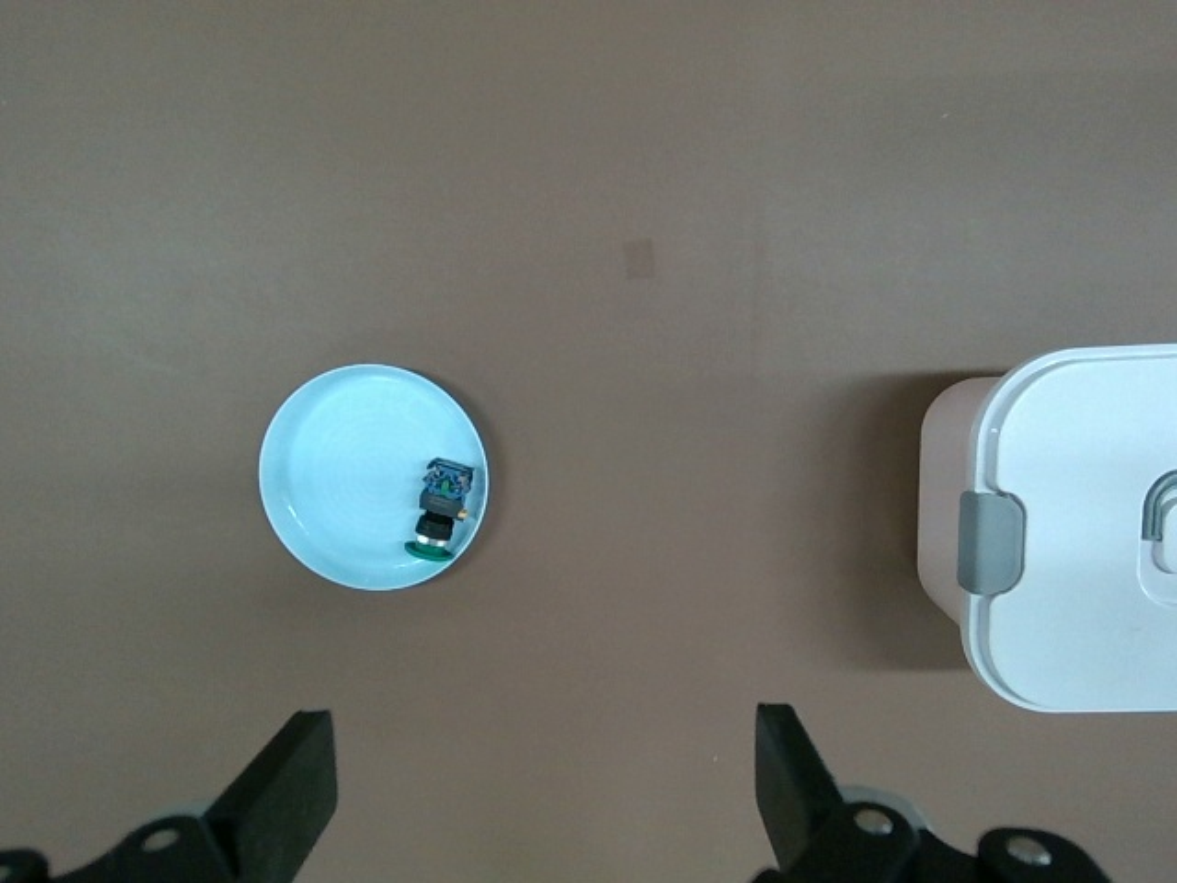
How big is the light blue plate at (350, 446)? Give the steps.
Real size ≈ 18.6 cm
Edges: (260, 477), (488, 477)
Size in pixels = 488 - 260 = 228 px
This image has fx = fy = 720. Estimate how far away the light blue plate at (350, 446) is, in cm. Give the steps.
Depth = focal length × real size / size in pixels = 720 × 18.6 / 228 = 58.7 cm
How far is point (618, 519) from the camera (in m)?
0.597
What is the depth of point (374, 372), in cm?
57.5
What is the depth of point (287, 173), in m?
0.560
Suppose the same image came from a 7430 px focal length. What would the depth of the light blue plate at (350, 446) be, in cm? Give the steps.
Depth = focal length × real size / size in pixels = 7430 × 18.6 / 228 = 606.1 cm
